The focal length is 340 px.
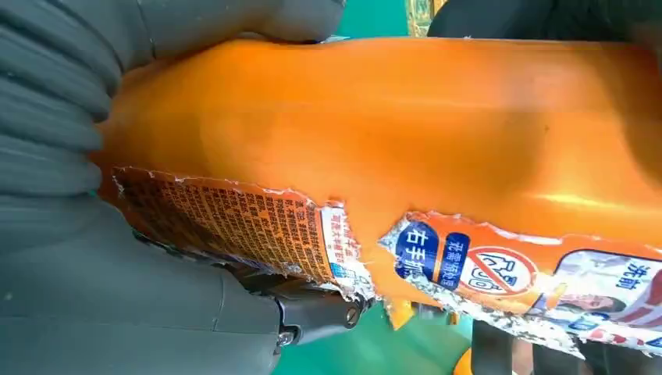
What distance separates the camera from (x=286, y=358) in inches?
13.85

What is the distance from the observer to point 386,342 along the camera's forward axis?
44.6cm

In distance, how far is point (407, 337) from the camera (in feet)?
1.55

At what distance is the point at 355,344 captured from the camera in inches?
16.08

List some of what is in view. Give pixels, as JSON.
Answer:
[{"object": "bottle", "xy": [391, 133]}]

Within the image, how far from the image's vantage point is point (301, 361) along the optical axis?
366 mm
